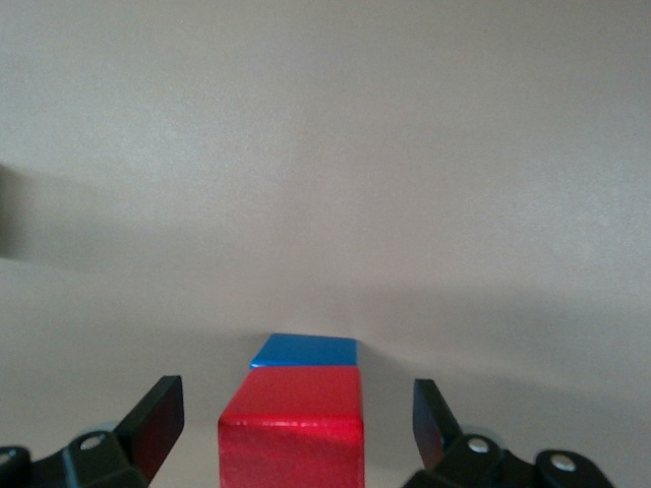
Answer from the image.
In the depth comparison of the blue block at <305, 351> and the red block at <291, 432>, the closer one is the red block.
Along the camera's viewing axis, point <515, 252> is 22.2cm out.
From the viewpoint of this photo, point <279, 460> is 13.5cm away.
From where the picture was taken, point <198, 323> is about 23.6cm away.
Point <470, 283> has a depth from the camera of 22.4cm.
